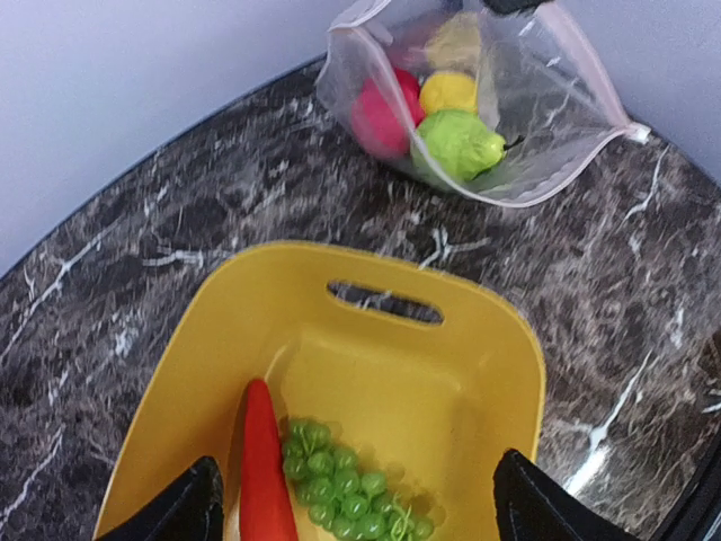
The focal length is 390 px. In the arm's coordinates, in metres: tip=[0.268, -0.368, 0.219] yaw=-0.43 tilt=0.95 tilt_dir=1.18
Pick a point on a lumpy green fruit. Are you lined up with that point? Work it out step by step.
Lumpy green fruit: at (459, 141)
Where the gripper would land if it went straight down: (376, 476)
Gap right in the picture ≈ 0.082 m
Gap up in the picture ≈ 0.243 m
Picture right, in the arm's axes = (cos(yaw), sin(yaw)) = (cos(-0.43), sin(-0.43)) = (0.909, -0.417)
Picture up, in the arm's axes = (-sin(yaw), cos(yaw)) = (0.417, 0.909)
Move = gap right × picture right + gap up × picture up = 0.082 × (0.909, -0.417) + 0.243 × (0.417, 0.909) = (0.176, 0.187) m
Target = tip + move = (0.268, -0.368) + (0.176, 0.187) = (0.444, -0.181) m
Distance to move = √(0.176² + 0.187²) = 0.257 m
Lined up (within 0.02 m)? 0.257 ≥ 0.02, so no
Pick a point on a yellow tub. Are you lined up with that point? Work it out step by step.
Yellow tub: at (432, 399)
Where the gripper would land if it went straight down: (376, 476)
Gap right in the picture ≈ 0.046 m
Gap up in the picture ≈ 0.058 m
Picture right, in the arm's axes = (cos(yaw), sin(yaw)) = (cos(-0.43), sin(-0.43)) = (0.909, -0.417)
Picture up, in the arm's axes = (-sin(yaw), cos(yaw)) = (0.417, 0.909)
Move = gap right × picture right + gap up × picture up = 0.046 × (0.909, -0.417) + 0.058 × (0.417, 0.909) = (0.066, 0.034) m
Target = tip + move = (0.268, -0.368) + (0.066, 0.034) = (0.334, -0.334) m
Distance to move = √(0.066² + 0.034²) = 0.074 m
Lined up (within 0.02 m)? 0.074 ≥ 0.02, so no
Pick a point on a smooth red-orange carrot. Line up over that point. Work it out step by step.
Smooth red-orange carrot: at (266, 512)
Where the gripper would land if it went straight down: (376, 476)
Gap right in the picture ≈ -0.077 m
Gap up in the picture ≈ -0.027 m
Picture right, in the arm's axes = (cos(yaw), sin(yaw)) = (cos(-0.43), sin(-0.43)) = (0.909, -0.417)
Picture up, in the arm's axes = (-sin(yaw), cos(yaw)) = (0.417, 0.909)
Move = gap right × picture right + gap up × picture up = -0.077 × (0.909, -0.417) + (-0.027) × (0.417, 0.909) = (-0.081, 0.008) m
Target = tip + move = (0.268, -0.368) + (-0.081, 0.008) = (0.187, -0.360) m
Distance to move = √((-0.081)² + 0.008²) = 0.081 m
Lined up before moving (within 0.02 m)? 0.081 ≥ 0.02, so no
